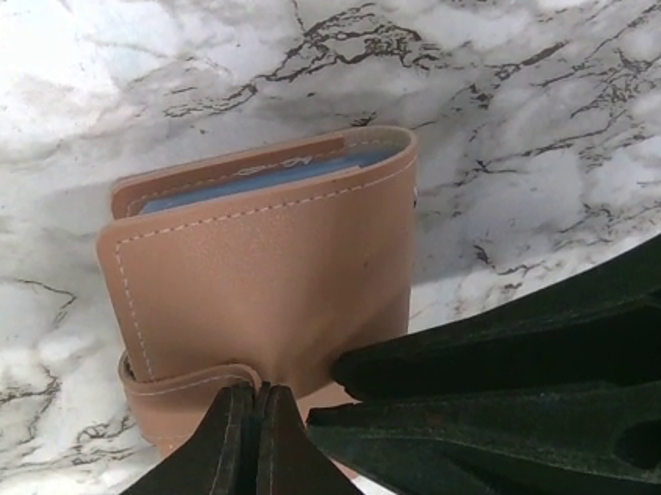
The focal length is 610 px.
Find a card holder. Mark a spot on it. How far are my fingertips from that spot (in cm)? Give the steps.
Where the fingertips would meet: pixel (258, 399), depth ≈ 14.9 cm
Card holder: pixel (255, 266), depth ≈ 13.5 cm
Forward = object depth - fingertip depth = 13.5 - 14.9 = -1.4 cm
Right of the fingertips ≈ 0.0 cm
Down from the fingertips ≈ -3.1 cm
Distance = √(forward² + right² + down²) = √((-1.4)² + 0.0² + (-3.1)²) = 3.4 cm
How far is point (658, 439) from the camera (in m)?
0.094
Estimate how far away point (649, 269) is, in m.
0.114
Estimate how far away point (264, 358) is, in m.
0.152
